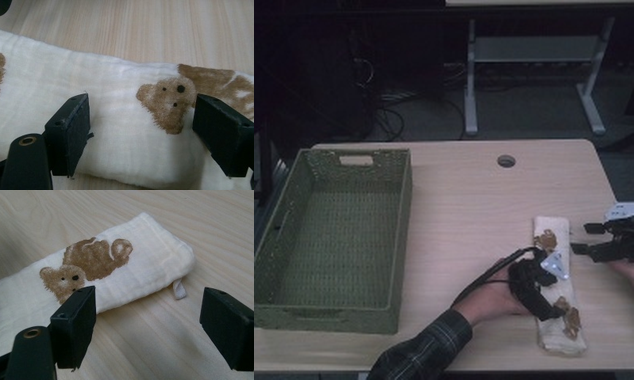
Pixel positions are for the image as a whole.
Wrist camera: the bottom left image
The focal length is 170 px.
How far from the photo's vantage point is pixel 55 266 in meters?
0.154

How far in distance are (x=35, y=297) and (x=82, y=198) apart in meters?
0.142

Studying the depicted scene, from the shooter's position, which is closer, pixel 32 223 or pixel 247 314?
pixel 247 314

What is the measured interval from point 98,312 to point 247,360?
0.313 feet

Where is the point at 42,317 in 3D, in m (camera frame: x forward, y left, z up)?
(0.119, 0.058, -0.023)

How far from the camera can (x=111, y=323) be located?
0.130m

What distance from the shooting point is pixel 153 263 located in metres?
0.145

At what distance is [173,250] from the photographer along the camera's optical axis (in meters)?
0.147

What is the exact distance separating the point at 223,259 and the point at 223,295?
0.084 meters

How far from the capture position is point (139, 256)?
0.149m

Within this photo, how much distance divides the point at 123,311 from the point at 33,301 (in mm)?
75

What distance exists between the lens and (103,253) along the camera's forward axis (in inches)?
5.97

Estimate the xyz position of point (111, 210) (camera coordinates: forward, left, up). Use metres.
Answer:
(0.202, 0.018, 0.088)

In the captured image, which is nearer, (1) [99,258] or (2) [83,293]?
(2) [83,293]

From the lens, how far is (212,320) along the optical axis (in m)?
0.083

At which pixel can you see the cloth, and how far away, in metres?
[141,257], 0.148 metres

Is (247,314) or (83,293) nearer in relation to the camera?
(247,314)

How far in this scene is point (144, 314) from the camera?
13.1cm
